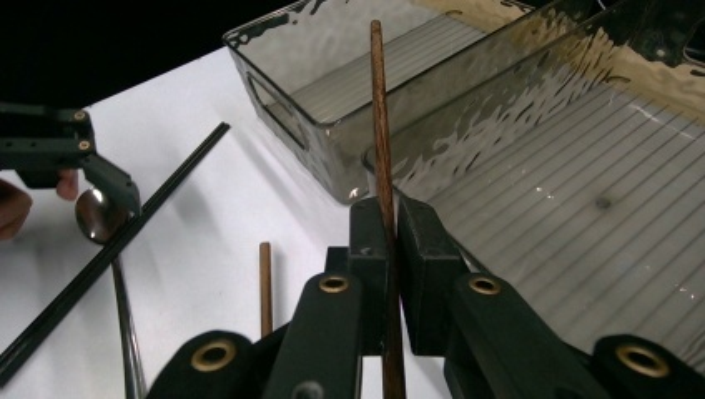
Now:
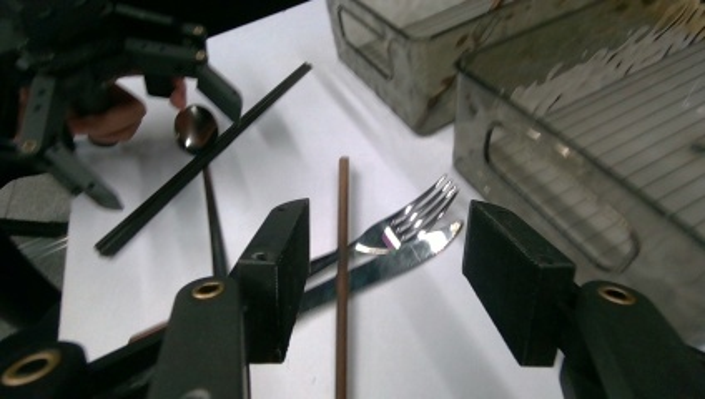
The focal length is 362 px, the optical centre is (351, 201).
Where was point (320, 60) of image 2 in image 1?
[238, 118]
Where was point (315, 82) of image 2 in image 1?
[233, 144]
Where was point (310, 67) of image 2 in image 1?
[227, 127]
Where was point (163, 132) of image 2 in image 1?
[62, 216]
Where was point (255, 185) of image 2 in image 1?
[171, 276]
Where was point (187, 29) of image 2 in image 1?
[64, 116]
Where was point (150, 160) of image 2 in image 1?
[49, 251]
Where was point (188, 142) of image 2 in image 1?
[94, 231]
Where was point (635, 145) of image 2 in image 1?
[550, 203]
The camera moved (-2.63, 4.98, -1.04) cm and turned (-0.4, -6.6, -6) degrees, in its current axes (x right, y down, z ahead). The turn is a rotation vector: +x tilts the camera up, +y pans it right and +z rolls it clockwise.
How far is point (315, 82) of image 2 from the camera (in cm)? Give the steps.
In image 1: (233, 144)
Lens distortion: small
Corrected for the turn = (233, 144) rotated by (0.4, 6.6, 6) degrees = (284, 134)
Shift in y = 134 − 82 = 52 px
Pixels from centre = 134 − 201 = -67 px
Depth = (focal length × move down − pixels from centre × move ahead) ÷ shift = (362 × 4.98 − (-67) × (-1.04)) ÷ 52 = (1802.76 − 69.68) ÷ 52 = 1733.08 ÷ 52 = 33.3 cm
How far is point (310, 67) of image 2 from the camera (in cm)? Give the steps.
In image 1: (227, 127)
Lens distortion: small
Corrected for the turn = (227, 127) rotated by (0.4, 6.6, 6) degrees = (280, 117)
Shift in y = 117 − 67 = 50 px
Pixels from centre = 117 − 201 = -84 px
Depth = (focal length × move down − pixels from centre × move ahead) ÷ shift = (362 × 4.98 − (-84) × (-1.04)) ÷ 50 = (1802.76 − 87.36) ÷ 50 = 1715.4 ÷ 50 = 34.3 cm
